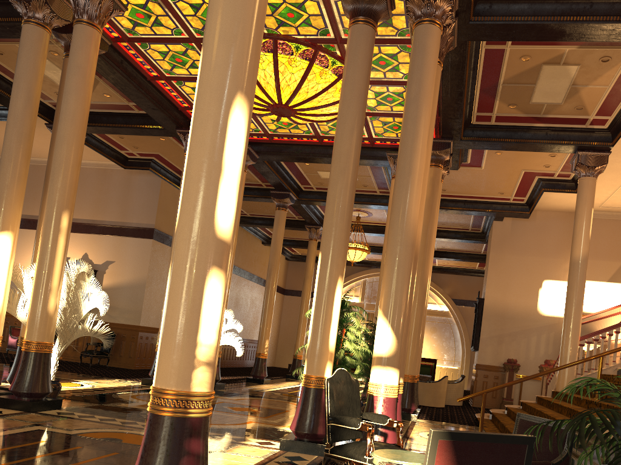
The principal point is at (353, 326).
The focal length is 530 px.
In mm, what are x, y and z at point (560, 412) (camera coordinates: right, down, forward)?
(3482, 1429, 8774)

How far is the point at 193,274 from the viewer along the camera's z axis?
9.90 feet

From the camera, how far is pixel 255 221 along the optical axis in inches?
832

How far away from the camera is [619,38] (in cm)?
717

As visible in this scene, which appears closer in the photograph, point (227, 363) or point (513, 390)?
point (513, 390)

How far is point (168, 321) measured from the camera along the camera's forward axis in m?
3.04

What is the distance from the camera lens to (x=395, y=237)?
6.31 metres

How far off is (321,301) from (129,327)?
1155cm

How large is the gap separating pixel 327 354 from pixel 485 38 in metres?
5.05

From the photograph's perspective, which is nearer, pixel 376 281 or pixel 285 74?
pixel 285 74

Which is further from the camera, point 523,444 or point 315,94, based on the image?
point 315,94

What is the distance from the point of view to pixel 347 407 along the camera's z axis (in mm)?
4856

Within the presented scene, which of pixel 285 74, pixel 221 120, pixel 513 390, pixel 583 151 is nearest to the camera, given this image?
pixel 221 120

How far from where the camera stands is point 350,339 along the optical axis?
7.22 meters

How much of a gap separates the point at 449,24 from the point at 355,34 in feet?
4.76

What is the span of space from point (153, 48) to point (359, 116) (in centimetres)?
512

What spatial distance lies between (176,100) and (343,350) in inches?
300

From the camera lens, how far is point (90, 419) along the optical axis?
6.87 m

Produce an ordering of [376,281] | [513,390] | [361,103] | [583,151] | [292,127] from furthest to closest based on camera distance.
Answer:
[376,281] → [513,390] → [292,127] → [583,151] → [361,103]

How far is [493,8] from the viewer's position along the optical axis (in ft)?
23.3

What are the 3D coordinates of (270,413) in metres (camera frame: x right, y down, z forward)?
(-1.45, 1.56, 9.47)

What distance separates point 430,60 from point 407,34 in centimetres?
208

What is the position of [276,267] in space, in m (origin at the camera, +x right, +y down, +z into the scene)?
(-2.32, -1.80, 16.11)
